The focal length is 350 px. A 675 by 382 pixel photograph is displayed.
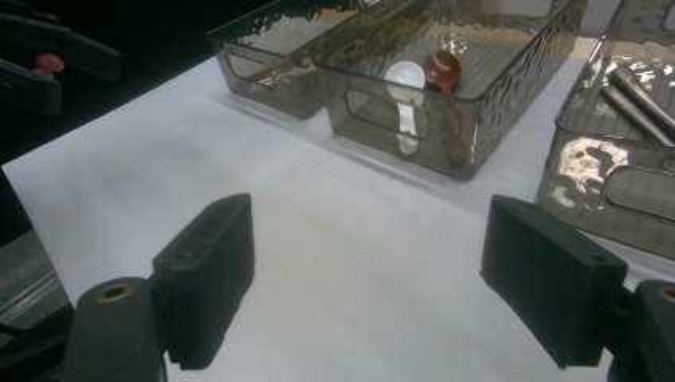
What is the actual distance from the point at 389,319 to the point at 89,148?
0.423 metres

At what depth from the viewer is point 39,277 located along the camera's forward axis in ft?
3.803

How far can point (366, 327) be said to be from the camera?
0.212 m

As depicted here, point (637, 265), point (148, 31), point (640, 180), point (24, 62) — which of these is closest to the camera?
point (640, 180)

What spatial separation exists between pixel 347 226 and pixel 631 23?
1.150ft

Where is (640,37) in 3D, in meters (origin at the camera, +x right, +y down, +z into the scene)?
(0.303, -0.153, 0.343)

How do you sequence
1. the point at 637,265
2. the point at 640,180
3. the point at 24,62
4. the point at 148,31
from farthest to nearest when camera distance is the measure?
the point at 148,31, the point at 24,62, the point at 637,265, the point at 640,180

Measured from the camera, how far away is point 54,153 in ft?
1.421

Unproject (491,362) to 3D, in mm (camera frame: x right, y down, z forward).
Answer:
(83, 93, 186)

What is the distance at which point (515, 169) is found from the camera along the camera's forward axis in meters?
0.280

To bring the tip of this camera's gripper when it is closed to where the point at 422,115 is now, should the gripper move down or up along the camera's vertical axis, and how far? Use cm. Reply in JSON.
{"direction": "up", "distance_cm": 6.3}

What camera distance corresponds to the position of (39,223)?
34.1 cm

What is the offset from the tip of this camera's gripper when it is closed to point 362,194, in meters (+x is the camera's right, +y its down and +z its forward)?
(0.012, -0.003, 0.179)

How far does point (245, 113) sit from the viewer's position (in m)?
0.421

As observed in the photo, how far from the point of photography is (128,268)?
0.279m

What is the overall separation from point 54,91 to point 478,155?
29.4cm

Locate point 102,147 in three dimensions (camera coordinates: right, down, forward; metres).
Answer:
(-0.290, -0.054, 0.425)

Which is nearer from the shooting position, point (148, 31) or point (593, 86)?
point (593, 86)

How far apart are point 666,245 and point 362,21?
0.340 metres

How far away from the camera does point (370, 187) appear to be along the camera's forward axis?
296 millimetres

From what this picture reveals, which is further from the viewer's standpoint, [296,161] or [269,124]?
[269,124]

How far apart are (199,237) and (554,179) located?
0.219m

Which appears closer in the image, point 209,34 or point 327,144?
point 327,144

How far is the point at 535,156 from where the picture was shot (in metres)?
0.286

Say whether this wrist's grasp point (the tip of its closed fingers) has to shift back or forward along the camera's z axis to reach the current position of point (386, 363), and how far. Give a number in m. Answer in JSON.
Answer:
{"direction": "forward", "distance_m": 0.082}

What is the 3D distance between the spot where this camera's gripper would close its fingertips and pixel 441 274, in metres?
0.138

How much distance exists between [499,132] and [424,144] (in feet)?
0.221
